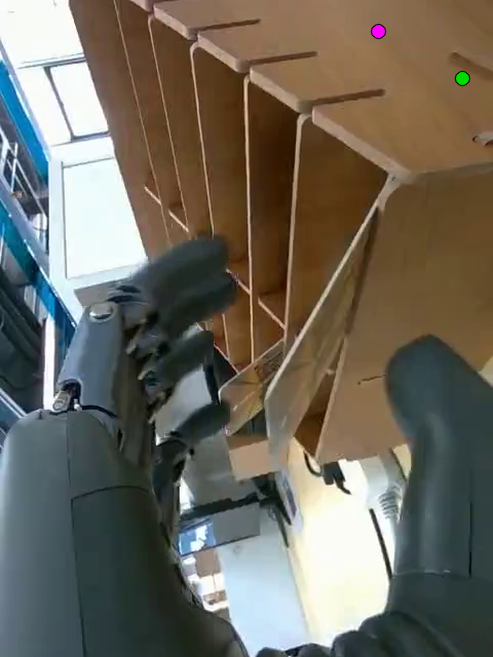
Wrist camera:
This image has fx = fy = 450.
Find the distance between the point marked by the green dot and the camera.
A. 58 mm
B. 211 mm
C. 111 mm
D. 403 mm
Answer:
C
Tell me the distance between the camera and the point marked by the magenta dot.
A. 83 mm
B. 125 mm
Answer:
B
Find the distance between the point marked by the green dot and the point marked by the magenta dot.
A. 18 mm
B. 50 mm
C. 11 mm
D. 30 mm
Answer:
D
